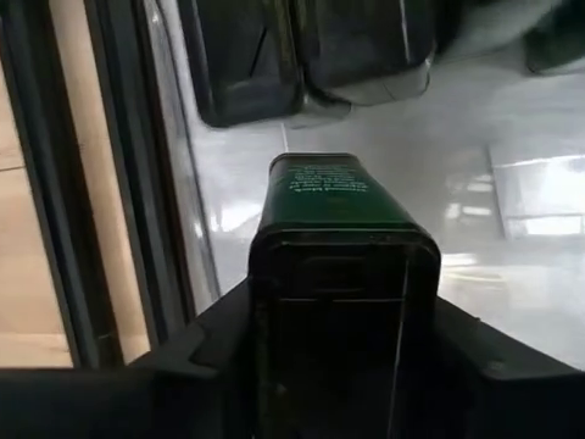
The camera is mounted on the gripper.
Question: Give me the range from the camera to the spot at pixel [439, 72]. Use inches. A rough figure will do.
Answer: 7 inches

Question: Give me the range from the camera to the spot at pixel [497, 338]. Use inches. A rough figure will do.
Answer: 3 inches

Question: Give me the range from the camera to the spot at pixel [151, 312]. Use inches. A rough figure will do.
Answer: 9 inches

